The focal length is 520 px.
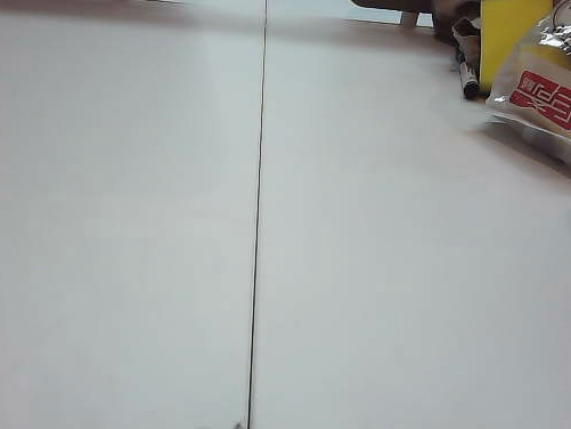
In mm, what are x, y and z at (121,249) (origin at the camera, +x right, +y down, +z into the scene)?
(-97, 21, 304)

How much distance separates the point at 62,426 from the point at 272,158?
0.255 meters

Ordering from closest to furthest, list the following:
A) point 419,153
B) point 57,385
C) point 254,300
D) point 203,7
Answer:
point 57,385 < point 254,300 < point 419,153 < point 203,7

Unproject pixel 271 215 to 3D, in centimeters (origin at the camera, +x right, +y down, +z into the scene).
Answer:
(-0.9, 0.0, 34.9)

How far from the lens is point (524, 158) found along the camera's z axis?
1.505ft

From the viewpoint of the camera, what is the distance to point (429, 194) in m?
0.393

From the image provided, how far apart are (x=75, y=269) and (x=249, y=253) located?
0.325ft

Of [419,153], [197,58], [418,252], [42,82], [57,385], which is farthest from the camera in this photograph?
[197,58]

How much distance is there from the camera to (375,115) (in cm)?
49.8

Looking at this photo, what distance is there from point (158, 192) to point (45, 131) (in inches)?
4.89

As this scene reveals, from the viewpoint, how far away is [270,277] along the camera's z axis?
0.980ft

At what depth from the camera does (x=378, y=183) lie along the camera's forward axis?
1.305 ft

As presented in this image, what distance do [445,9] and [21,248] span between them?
0.597 meters

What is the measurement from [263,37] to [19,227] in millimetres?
432

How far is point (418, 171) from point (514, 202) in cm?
7.4

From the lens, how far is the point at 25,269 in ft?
0.926

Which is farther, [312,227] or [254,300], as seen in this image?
[312,227]

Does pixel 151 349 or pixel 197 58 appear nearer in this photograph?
pixel 151 349

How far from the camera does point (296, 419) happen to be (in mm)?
225

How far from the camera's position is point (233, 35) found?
64.5cm

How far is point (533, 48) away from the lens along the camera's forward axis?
0.463 m

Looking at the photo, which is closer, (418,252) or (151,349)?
(151,349)

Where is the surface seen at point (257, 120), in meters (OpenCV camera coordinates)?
(-0.025, -0.084, 0.464)
